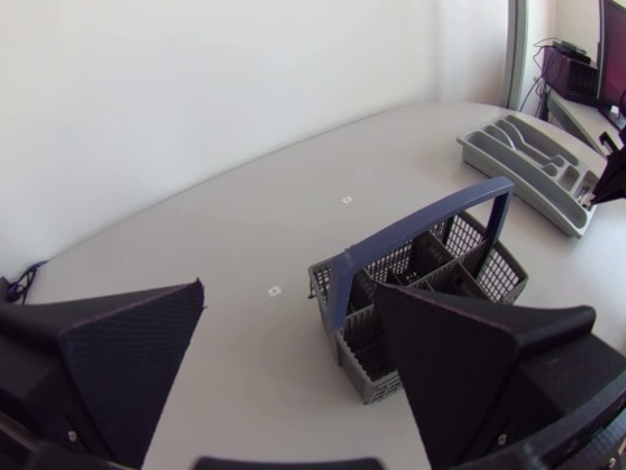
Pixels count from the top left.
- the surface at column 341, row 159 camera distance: 0.674m
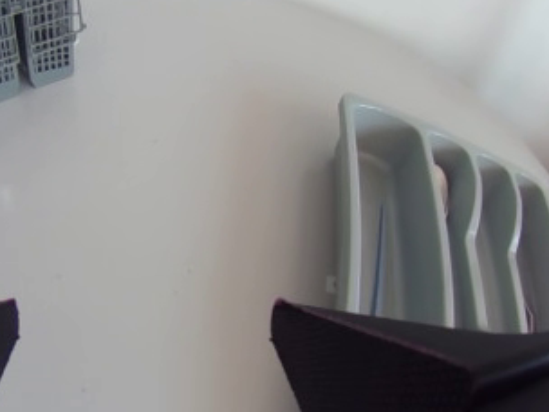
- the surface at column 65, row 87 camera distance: 0.351m
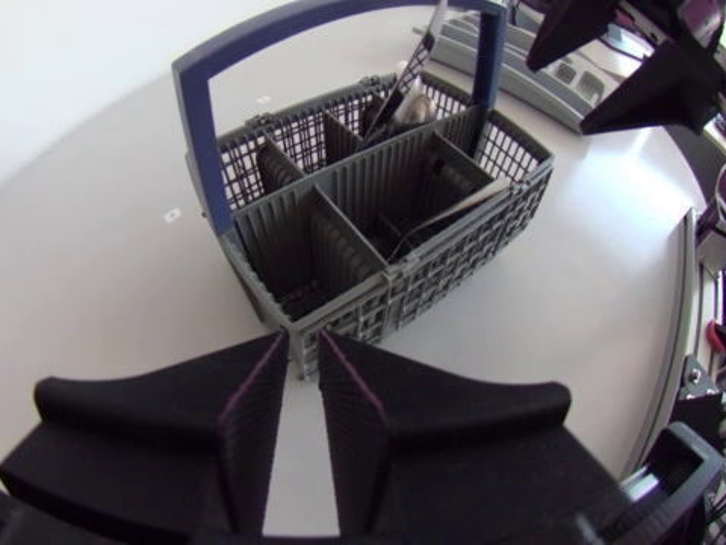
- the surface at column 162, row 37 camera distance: 0.450m
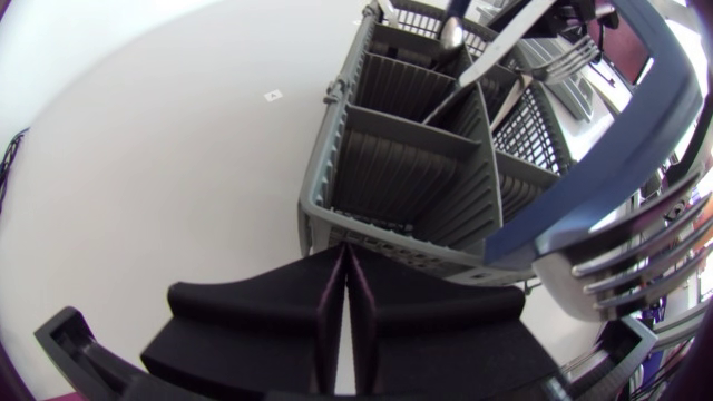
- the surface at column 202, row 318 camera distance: 0.039m
